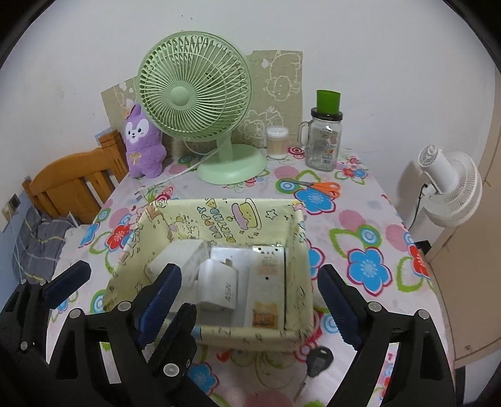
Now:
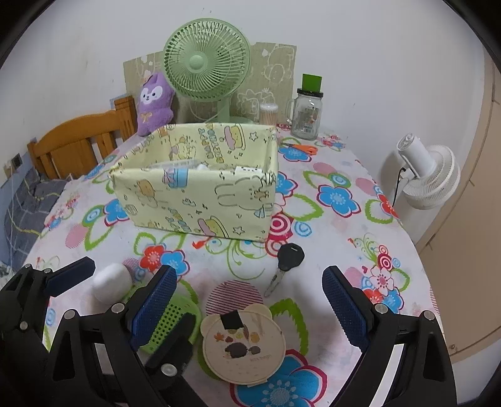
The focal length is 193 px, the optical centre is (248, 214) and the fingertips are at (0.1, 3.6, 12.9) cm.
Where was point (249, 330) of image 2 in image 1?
out of view
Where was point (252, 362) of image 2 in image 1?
out of view
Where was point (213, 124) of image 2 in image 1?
[215, 201]
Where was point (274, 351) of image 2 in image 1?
out of view
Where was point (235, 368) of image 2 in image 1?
out of view
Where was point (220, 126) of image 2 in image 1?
[225, 203]
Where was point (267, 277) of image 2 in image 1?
[296, 384]
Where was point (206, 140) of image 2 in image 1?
[210, 220]
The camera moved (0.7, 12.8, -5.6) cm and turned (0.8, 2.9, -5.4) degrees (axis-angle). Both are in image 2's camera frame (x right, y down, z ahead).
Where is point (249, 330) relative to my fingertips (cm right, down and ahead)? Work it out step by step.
Match in image 1: out of view, so can't triangulate
Depth ≈ 15.2 cm
Right of the camera ≈ 0.1 cm
Down from the camera ≈ 10.5 cm
From the fingertips = (right, down, depth) - fingertips = (0.1, 10.5, 15.2) - (0.1, 3.6, 12.9) = (0.0, 6.9, 2.3) cm
Between the fingers? no
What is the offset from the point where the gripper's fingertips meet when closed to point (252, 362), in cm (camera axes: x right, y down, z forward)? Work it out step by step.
Match in image 1: out of view, so can't triangulate
Depth ≈ 13.0 cm
Right of the camera ≈ 0.3 cm
Down from the camera ≈ 12.7 cm
From the fingertips = (right, down, depth) - fingertips = (0.3, 12.7, 13.0) - (0.1, 3.6, 12.9) = (0.2, 9.1, 0.1) cm
Between the fingers? no
